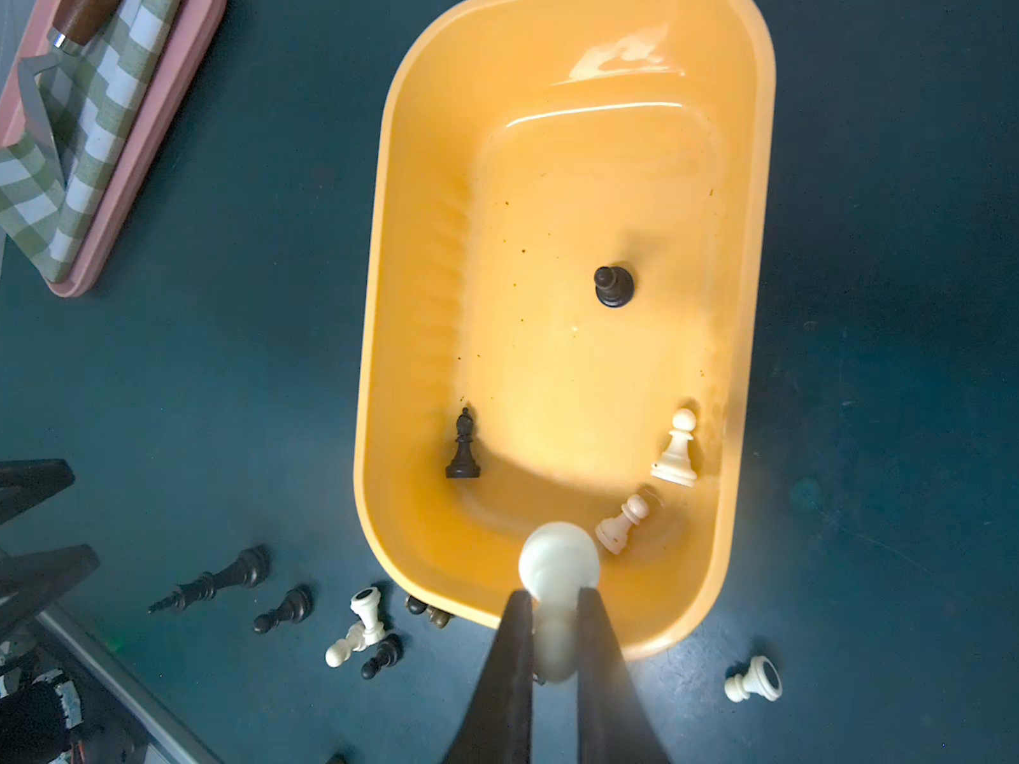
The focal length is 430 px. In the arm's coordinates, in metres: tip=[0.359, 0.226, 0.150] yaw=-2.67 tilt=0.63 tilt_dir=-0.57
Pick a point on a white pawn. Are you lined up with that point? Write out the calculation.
White pawn: at (670, 468)
Where the gripper would land if it went straight down: (628, 504)
Gap right in the picture ≈ 0.021 m
Gap up in the picture ≈ 0.019 m
Picture right, in the arm's axes = (cos(yaw), sin(yaw)) = (cos(-2.67), sin(-2.67)) = (-0.891, -0.454)
Picture up, in the arm's axes = (-sin(yaw), cos(yaw)) = (0.454, -0.891)
Move = gap right · picture right + gap up · picture up = 0.021 · (-0.891, -0.454) + 0.019 · (0.454, -0.891) = (-0.010, -0.026) m
Goal = tip + move = (0.359, 0.226) + (-0.010, -0.026) = (0.349, 0.200) m
Length of the move = √((-0.010)² + (-0.026)²) = 0.028 m
Lined up (within 0.02 m)? 0.028 ≥ 0.02, so no
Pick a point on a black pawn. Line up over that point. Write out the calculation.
Black pawn: at (297, 603)
Where the gripper would land if it went straight down: (628, 504)
Gap right in the picture ≈ -0.226 m
Gap up in the picture ≈ -0.082 m
Picture right, in the arm's axes = (cos(yaw), sin(yaw)) = (cos(-2.67), sin(-2.67)) = (-0.891, -0.454)
Picture up, in the arm's axes = (-sin(yaw), cos(yaw)) = (0.454, -0.891)
Move = gap right · picture right + gap up · picture up = -0.226 · (-0.891, -0.454) + (-0.082) · (0.454, -0.891) = (0.164, 0.176) m
Goal = tip + move = (0.359, 0.226) + (0.164, 0.176) = (0.523, 0.402) m
Length of the move = √(0.164² + 0.176²) = 0.241 m
Lined up already (within 0.02 m)? 0.241 ≥ 0.02, so no
